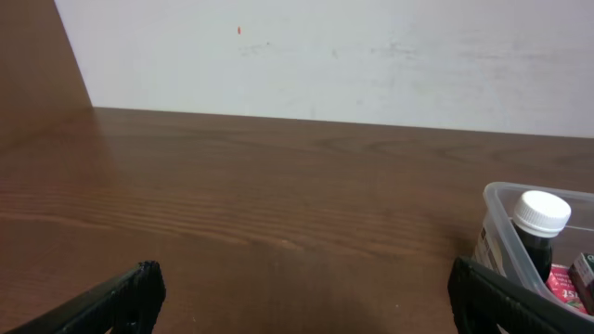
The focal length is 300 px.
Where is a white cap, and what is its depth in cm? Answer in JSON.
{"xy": [541, 211], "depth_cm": 21.5}
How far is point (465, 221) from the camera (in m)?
0.368
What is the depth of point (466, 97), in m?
0.559
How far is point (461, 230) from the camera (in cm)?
35.3
